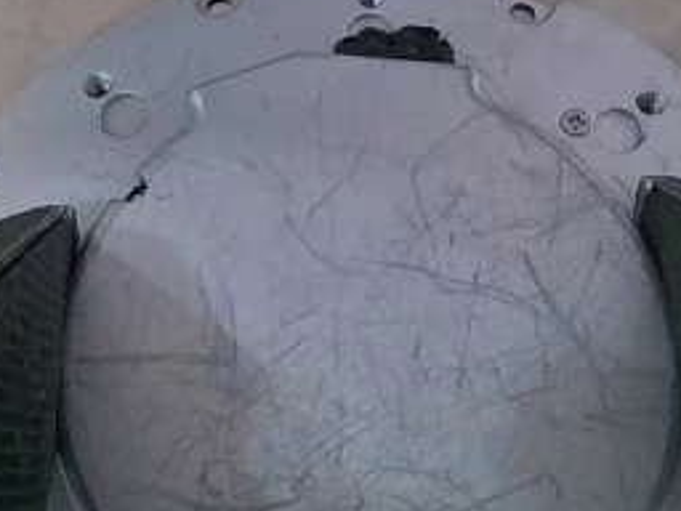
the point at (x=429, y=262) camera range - 0.102 meters
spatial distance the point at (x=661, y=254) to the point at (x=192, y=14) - 0.055 meters
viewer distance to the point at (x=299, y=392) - 0.098 meters
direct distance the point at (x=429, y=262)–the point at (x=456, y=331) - 0.007 meters
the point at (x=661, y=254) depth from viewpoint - 0.104 meters
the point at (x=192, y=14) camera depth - 0.115 meters
